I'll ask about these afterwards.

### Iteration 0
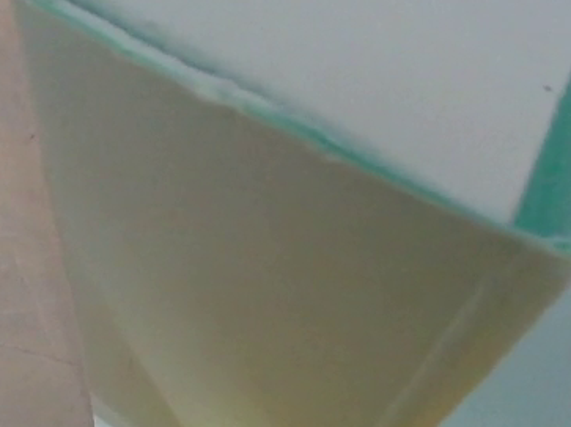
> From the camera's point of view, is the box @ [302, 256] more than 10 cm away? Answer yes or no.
no
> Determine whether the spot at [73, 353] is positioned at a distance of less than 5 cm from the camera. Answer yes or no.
no
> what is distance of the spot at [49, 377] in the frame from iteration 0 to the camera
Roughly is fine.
approximately 12 cm

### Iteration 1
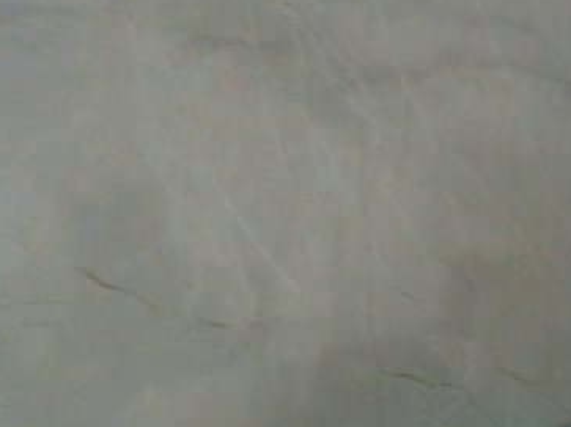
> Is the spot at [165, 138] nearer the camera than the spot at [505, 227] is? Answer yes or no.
yes

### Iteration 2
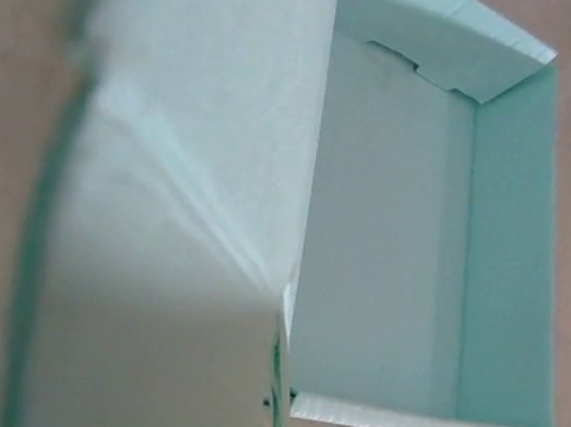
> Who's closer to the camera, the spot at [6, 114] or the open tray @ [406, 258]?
the spot at [6, 114]
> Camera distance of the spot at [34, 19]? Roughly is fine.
approximately 19 cm
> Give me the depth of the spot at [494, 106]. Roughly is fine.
approximately 26 cm
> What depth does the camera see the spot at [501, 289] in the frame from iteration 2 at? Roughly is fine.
approximately 23 cm
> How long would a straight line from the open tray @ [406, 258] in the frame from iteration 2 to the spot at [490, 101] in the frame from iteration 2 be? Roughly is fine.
approximately 8 cm
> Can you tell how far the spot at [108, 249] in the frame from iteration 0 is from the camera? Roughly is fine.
approximately 6 cm
